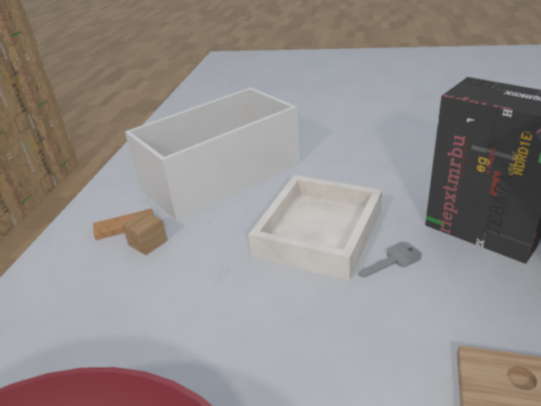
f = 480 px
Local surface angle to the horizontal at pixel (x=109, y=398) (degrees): 58
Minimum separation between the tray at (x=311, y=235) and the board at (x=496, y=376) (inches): 3.3
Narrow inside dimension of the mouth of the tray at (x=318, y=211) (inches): 2.5
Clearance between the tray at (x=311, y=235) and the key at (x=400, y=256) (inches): 0.2
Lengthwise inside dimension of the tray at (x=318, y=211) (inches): 3.0
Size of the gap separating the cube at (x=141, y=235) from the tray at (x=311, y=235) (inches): 2.9
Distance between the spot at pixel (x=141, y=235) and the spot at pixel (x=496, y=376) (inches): 10.0
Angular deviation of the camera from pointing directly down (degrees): 56
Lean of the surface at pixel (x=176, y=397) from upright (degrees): 19
